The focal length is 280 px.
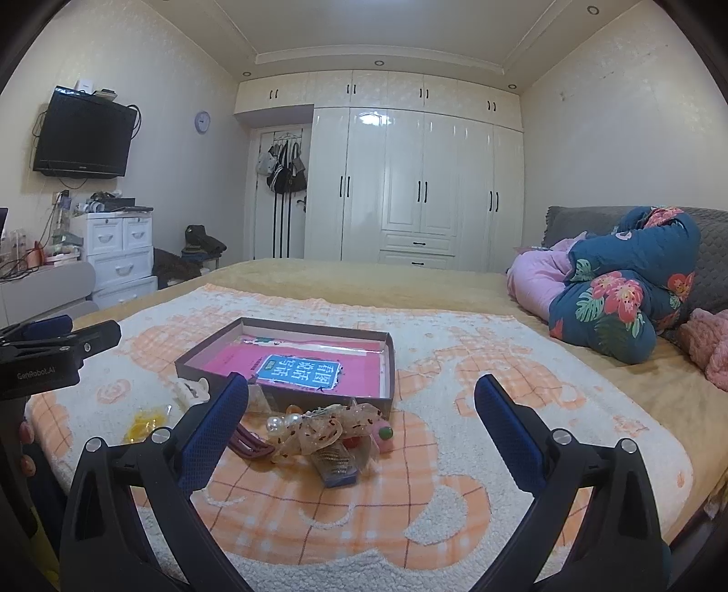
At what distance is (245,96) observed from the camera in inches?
97.28

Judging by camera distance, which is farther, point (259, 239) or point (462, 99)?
point (259, 239)

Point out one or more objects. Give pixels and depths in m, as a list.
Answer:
- beige bow [321, 428]: 0.202 m

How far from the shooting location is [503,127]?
7.954ft

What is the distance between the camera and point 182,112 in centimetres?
169.0

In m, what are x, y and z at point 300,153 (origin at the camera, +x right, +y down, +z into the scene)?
(-0.768, -1.832, 3.110)

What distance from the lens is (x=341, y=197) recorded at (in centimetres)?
275.8

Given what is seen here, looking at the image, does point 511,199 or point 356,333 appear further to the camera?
point 511,199

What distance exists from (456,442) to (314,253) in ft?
9.111

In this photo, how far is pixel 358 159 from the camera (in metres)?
2.651

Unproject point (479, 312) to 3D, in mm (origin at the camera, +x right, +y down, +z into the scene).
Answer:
(383, 43, 848)

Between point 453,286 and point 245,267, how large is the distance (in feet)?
3.510

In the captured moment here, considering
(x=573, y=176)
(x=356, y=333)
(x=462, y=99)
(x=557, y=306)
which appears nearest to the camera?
(x=356, y=333)

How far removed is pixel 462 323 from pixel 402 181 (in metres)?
2.358

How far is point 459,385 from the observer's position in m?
0.401

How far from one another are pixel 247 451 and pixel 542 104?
3.357 meters

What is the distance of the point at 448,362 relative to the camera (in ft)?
1.560

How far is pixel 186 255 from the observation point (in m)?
2.123
